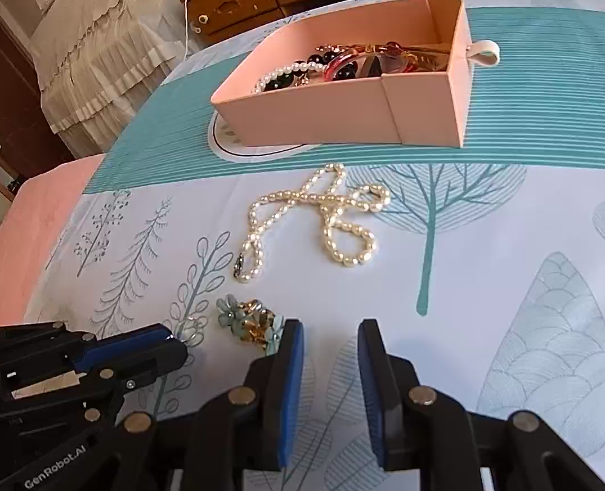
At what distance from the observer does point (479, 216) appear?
5.71 inches

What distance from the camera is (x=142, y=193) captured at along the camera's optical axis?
1.004 ft

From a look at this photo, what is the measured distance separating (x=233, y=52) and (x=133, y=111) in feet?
4.074

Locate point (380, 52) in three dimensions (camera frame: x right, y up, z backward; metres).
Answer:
(0.053, 0.137, -0.212)

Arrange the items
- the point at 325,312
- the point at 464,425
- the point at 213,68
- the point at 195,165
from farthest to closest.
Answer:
the point at 213,68
the point at 195,165
the point at 325,312
the point at 464,425

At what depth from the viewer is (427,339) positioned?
12.8cm

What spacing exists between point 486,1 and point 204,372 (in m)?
0.408

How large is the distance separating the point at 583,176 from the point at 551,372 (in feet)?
0.327

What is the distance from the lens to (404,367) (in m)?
0.092

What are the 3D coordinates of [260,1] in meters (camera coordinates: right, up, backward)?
(-0.145, 0.750, -0.867)

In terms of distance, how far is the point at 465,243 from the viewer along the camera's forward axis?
0.142 meters

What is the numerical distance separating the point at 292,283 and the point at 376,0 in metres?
0.386

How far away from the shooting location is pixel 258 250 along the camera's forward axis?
191mm

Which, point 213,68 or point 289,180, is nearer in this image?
point 289,180

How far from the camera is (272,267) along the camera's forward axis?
0.603 feet

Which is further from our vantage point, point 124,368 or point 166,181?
point 166,181

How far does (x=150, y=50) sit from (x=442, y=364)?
136.4cm

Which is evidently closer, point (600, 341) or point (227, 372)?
point (600, 341)

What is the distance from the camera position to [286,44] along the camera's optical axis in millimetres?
279

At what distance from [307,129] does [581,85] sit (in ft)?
0.629

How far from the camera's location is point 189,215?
0.246m

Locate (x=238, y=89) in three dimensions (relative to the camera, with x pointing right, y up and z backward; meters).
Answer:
(-0.054, 0.126, -0.255)

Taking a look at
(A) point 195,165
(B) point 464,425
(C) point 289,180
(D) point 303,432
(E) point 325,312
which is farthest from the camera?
(A) point 195,165
